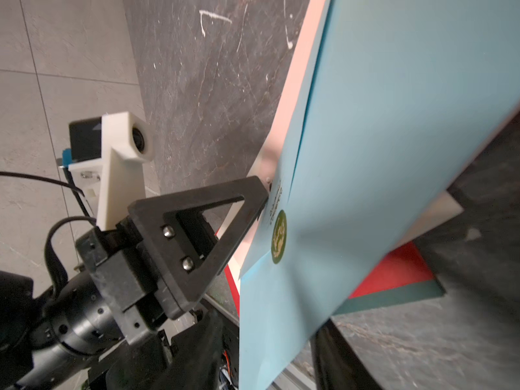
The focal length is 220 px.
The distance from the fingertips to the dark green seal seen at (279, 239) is 1.9 inches.
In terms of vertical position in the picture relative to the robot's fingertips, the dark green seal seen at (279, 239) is further up.
